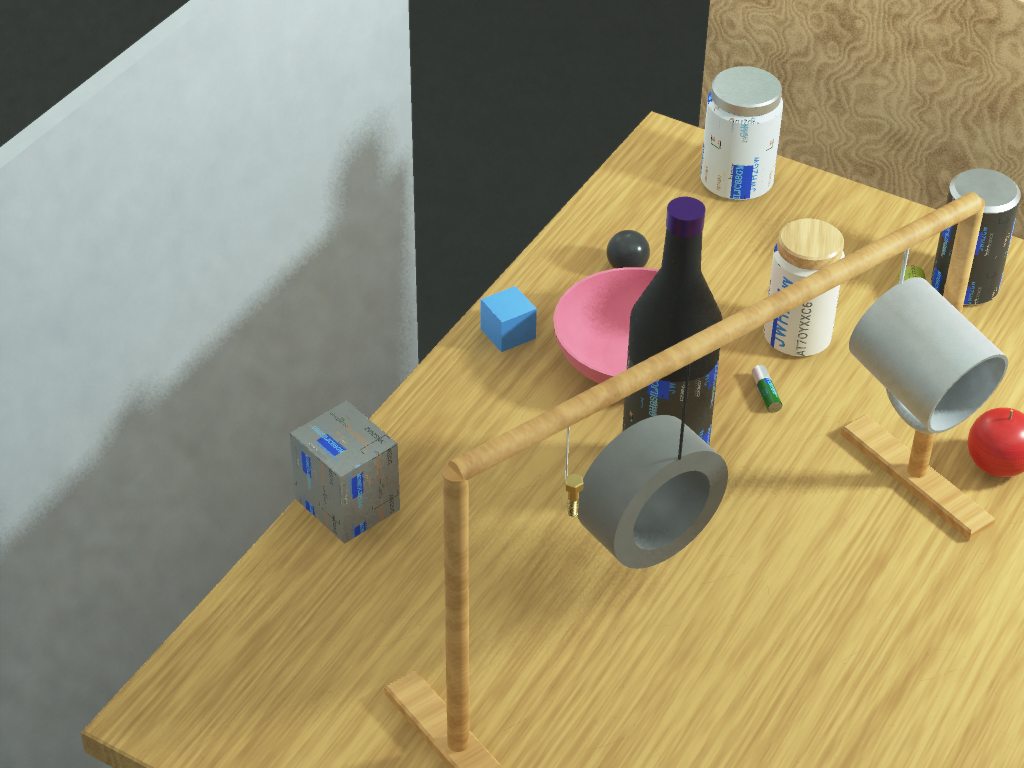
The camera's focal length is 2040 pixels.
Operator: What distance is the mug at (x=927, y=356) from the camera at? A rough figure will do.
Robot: 1.6 m
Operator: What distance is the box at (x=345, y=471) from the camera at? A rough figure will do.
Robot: 1.7 m
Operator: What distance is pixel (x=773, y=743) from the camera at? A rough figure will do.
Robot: 1.6 m
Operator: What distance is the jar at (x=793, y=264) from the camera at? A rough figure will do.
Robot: 1.8 m
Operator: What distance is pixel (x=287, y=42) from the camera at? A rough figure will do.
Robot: 2.1 m
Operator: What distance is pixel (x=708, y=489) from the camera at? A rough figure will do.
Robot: 1.6 m
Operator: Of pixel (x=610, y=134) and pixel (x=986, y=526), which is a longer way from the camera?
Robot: pixel (x=610, y=134)
